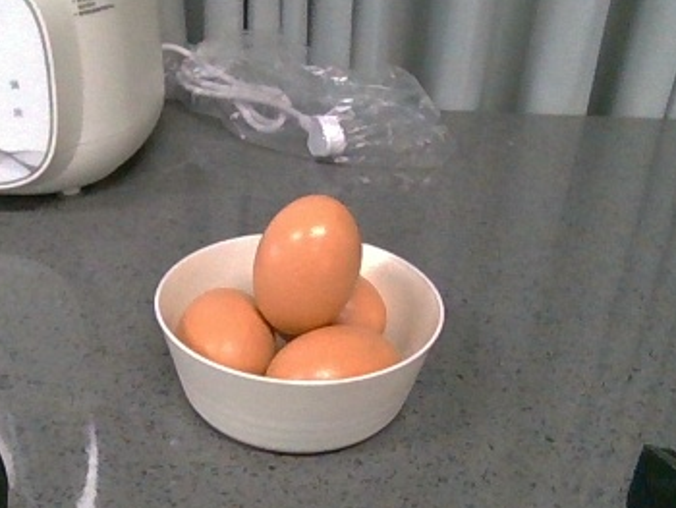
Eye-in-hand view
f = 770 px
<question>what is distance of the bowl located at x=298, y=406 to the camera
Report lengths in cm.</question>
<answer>Roughly 27.8 cm.</answer>
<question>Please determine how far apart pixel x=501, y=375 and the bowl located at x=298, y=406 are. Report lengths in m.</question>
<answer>0.123 m or so.</answer>
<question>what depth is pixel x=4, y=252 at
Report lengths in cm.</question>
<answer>The depth is 43.6 cm.</answer>
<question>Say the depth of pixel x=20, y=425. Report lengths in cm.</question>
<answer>I'd estimate 30.4 cm.</answer>
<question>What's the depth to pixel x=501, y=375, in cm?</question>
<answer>About 36.3 cm from the camera.</answer>
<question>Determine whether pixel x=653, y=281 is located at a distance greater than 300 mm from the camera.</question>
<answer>yes</answer>
